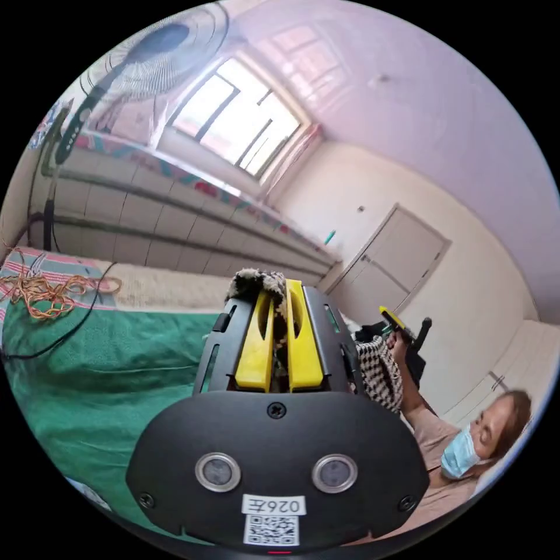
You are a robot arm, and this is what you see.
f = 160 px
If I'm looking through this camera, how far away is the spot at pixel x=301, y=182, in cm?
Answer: about 295.9 cm
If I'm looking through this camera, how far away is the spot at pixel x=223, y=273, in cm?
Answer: about 131.5 cm
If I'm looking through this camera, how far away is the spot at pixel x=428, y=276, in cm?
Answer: about 179.3 cm
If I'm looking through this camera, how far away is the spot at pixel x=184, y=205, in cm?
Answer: about 77.7 cm
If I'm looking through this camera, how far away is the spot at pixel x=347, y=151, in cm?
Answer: about 243.5 cm
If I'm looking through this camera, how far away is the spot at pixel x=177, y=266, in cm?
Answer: about 100.2 cm
